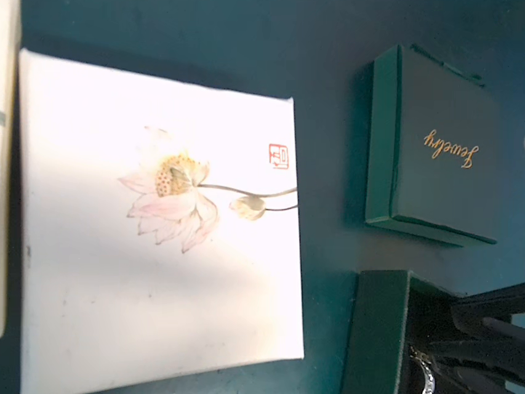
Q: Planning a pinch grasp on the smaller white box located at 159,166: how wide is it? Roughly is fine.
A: about 3 in
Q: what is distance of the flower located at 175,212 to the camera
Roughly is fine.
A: about 5 in
